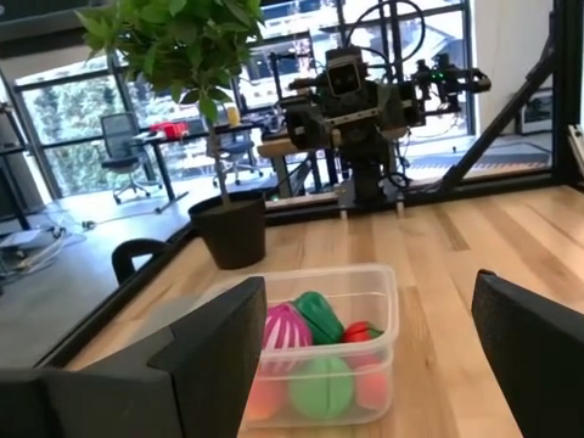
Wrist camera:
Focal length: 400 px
[request] Depth order question: does point (135, 51) come after point (335, 413) going away from the camera? Write 1 for yes and 0 for no.
[reply] 1
[request] Which one is less deep in the scene, point (518, 69) or point (41, 41)? Tell me briefly.
[reply] Point (518, 69).
[request] What depth does the camera see point (43, 161) at? Tell me briefly.
[reply] Looks like 4.69 m.
[request] How far into the scene is point (43, 331), counting from the camera? Tell me briefly.
[reply] Approximately 2.47 m.
